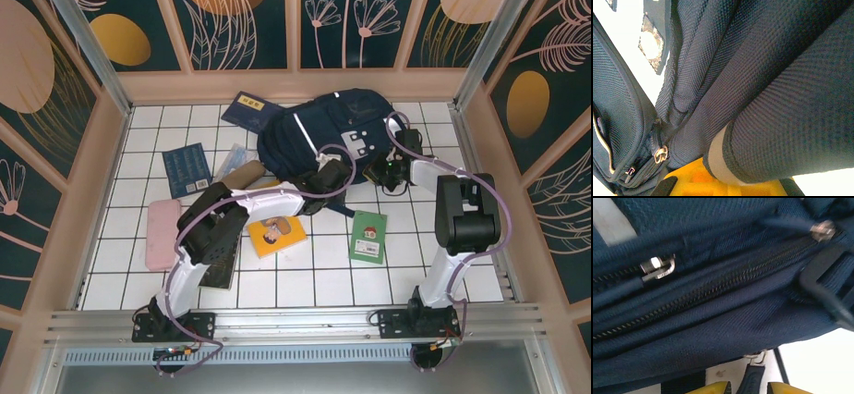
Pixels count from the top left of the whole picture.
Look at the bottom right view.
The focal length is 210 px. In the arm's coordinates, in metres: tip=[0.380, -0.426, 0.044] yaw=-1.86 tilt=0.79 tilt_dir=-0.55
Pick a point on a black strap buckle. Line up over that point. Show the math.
Black strap buckle: pixel (845, 295)
Going straight down, the gripper lands at: (738, 389)
Gap right in the image ~ 0.035 m
Gap up in the image ~ 0.039 m
Image right, in the arm's axes = (cos(yaw), sin(yaw)) = (cos(-1.86), sin(-1.86)) = (-0.285, -0.958)
Image up, in the arm's axes = (-sin(yaw), cos(yaw)) = (0.958, -0.285)
Move = gap right * image right + gap up * image up = 0.035 * (-0.285, -0.958) + 0.039 * (0.958, -0.285) = (0.027, -0.045) m
Target = tip + move = (0.380, -0.426) + (0.027, -0.045) = (0.407, -0.471) m
Length of the move = sqrt(0.027**2 + (-0.045)**2) = 0.052 m
Lined up to begin with (within 0.02 m)? 0.052 >= 0.02, so no
